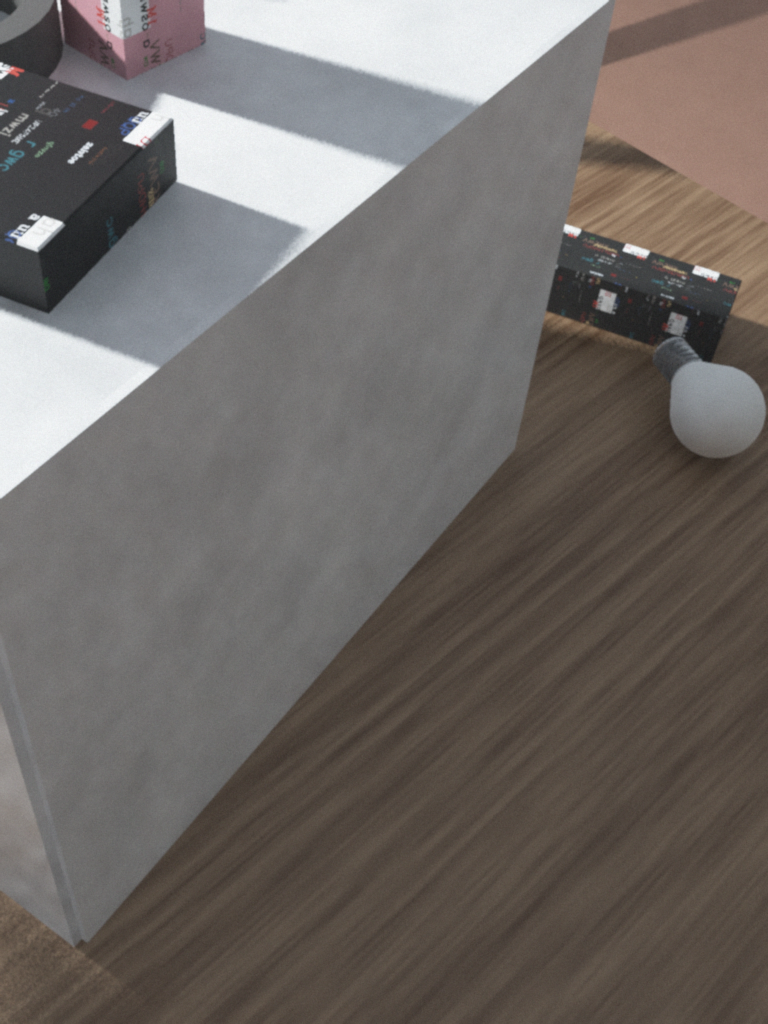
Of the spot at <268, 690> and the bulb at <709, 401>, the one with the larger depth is the bulb at <709, 401>.
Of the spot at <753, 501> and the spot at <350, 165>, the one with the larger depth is the spot at <753, 501>.
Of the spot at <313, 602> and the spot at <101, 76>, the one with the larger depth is the spot at <313, 602>.
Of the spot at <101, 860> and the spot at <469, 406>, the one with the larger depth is the spot at <469, 406>.
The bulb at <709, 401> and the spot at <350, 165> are 15 in apart.
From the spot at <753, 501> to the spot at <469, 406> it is 9 in.
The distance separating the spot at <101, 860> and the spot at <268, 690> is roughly 5 in.
